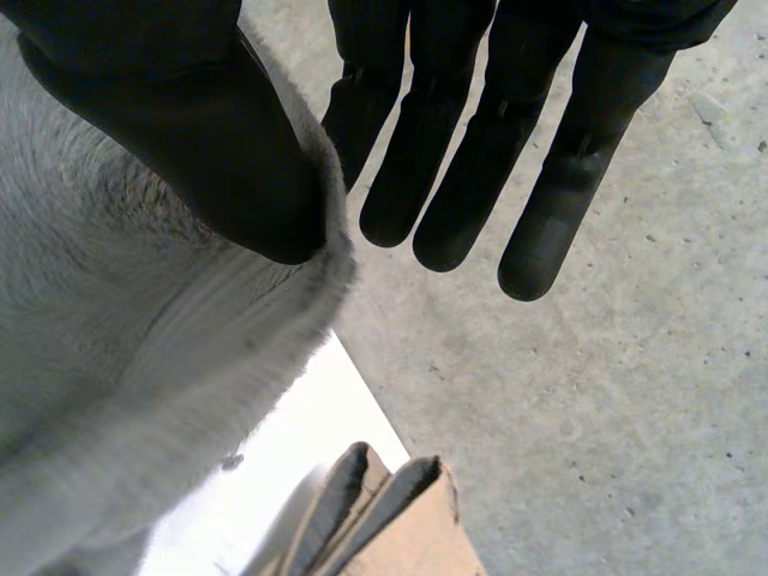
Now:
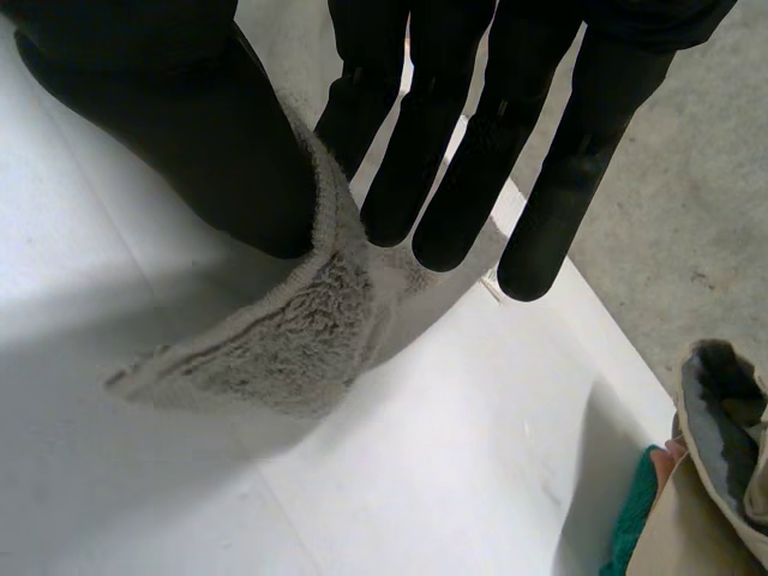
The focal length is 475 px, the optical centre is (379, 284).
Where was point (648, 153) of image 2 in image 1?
[400, 269]
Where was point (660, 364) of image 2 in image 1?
[408, 437]
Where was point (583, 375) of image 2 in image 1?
[308, 457]
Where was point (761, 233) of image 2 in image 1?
[472, 340]
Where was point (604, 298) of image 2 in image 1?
[368, 381]
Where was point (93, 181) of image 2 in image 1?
out of view
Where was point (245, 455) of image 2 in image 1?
out of view
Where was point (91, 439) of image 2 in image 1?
out of view
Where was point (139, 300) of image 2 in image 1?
out of view
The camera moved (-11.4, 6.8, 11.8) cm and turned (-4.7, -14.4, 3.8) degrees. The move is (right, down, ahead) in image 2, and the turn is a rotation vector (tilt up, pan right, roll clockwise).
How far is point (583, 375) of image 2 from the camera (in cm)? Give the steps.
Match in image 1: (308, 457)
Lens distortion: small
Corrected for the turn = (308, 457) rotated by (4.7, 14.4, -3.8) degrees = (438, 414)
Parallax in x = 438 - 583 = -145 px
Pixels from centre = 438 - 379 = 59 px
Depth = (focal length × move right - pixels from centre × move ahead) / parallax = (475 × (-11.4) - 59 × 11.8) / (-145) = (-5415 - 696.2) / (-145) = -6111.2 / (-145) = 42.1 cm
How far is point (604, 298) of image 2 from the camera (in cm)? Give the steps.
Match in image 1: (368, 381)
Lens distortion: small
Corrected for the turn = (368, 381) rotated by (4.7, 14.4, -3.8) degrees = (494, 339)
Parallax in x = 494 - 604 = -110 px
Pixels from centre = 494 - 379 = 115 px
Depth = (focal length × move right - pixels from centre × move ahead) / parallax = (475 × (-11.4) - 115 × 11.8) / (-110) = (-5415 - 1357) / (-110) = -6772 / (-110) = 61.6 cm
